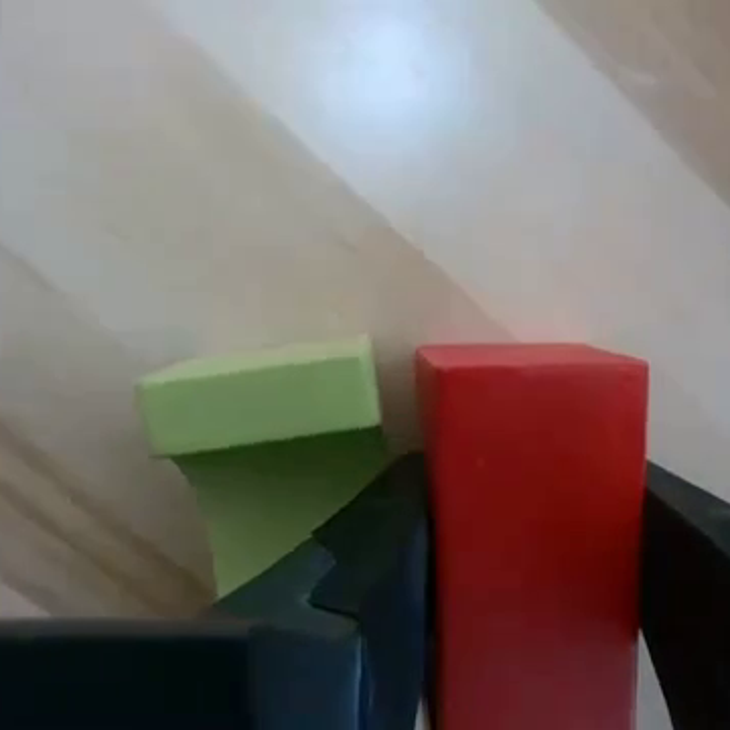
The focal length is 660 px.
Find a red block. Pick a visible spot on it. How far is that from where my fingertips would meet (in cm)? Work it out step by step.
Where the fingertips would meet: pixel (529, 483), depth ≈ 10.9 cm
Red block: pixel (534, 406), depth ≈ 8.3 cm
Forward = object depth - fingertip depth = 8.3 - 10.9 = -2.6 cm
Right of the fingertips ≈ -0.2 cm
Down from the fingertips ≈ -1.4 cm
Distance = sqrt(forward^2 + right^2 + down^2) = sqrt((-2.6)^2 + (-0.2)^2 + (-1.4)^2) = 3.0 cm
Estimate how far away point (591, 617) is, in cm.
8.6
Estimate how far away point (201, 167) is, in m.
0.105
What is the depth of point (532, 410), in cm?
8.3
